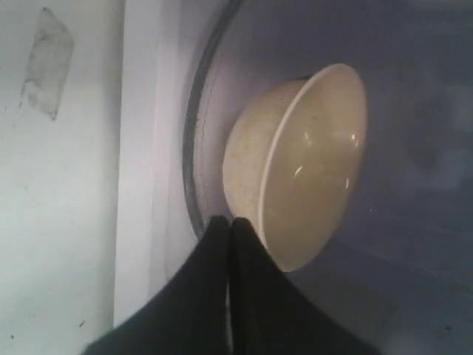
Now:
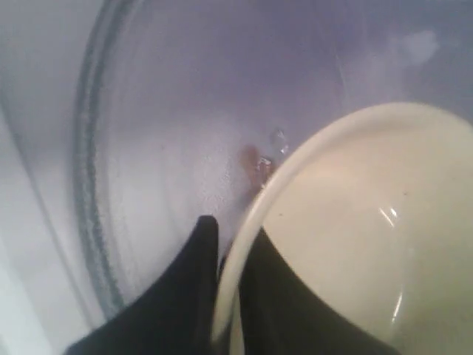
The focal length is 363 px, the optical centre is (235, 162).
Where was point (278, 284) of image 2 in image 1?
on the gripper
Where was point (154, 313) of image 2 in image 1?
on the gripper
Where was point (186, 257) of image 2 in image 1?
on the gripper
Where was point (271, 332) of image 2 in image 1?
on the gripper
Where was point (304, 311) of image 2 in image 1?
on the gripper
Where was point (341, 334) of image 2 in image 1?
on the gripper
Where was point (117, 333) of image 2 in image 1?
on the gripper
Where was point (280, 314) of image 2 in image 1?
on the gripper
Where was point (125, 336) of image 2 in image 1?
on the gripper
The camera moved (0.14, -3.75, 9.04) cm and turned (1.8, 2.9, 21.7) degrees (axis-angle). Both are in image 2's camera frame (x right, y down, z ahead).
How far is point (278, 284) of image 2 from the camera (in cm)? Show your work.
In image 1: it moves with the camera, so can't triangulate
Depth: about 8.5 cm
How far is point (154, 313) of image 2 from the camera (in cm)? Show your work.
In image 1: it moves with the camera, so can't triangulate
Depth: about 7.0 cm
